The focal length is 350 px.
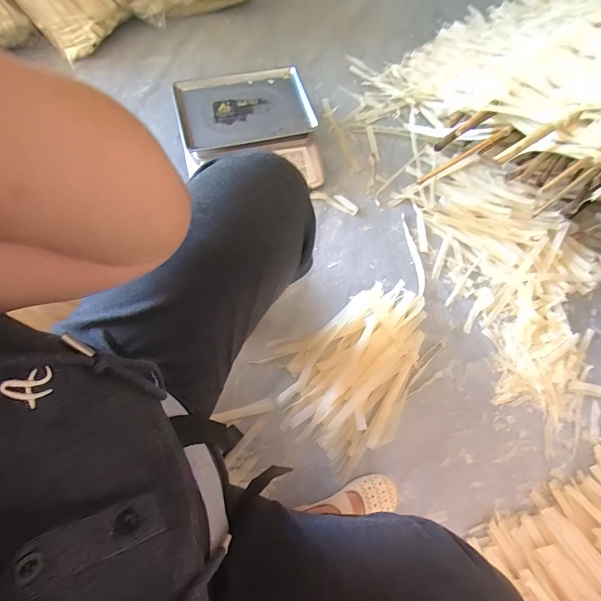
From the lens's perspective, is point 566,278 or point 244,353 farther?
point 566,278

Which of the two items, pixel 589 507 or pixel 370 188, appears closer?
pixel 589 507

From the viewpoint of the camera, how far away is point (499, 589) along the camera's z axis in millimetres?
256

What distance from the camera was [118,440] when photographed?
20.1cm

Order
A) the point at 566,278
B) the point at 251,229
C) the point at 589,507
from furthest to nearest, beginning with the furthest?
the point at 566,278
the point at 589,507
the point at 251,229

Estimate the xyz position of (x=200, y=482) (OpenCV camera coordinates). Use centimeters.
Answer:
(-9.6, 17.5, 32.4)

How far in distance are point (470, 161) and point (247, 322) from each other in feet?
2.95

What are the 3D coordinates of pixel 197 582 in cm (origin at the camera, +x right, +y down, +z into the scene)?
(-5.9, 16.1, 19.0)

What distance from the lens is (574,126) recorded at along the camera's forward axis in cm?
73.1

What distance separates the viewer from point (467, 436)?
0.73 metres

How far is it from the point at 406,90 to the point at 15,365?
123.5 cm

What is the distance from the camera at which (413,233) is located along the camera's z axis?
91.9 cm

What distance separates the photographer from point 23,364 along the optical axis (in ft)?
0.54

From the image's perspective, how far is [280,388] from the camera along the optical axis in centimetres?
75.1

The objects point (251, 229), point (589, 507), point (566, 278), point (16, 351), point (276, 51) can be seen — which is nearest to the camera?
point (16, 351)

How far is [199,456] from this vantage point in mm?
338

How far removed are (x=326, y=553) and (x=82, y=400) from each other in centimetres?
24.2

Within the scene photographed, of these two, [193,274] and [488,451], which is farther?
[488,451]

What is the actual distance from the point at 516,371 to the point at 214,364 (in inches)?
28.01

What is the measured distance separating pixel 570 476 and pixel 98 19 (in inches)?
67.88

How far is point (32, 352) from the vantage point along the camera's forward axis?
0.17 m

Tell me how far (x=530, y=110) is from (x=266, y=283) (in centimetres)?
81.4

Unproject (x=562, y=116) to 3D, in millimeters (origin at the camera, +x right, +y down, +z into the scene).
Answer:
(562, -393, 757)
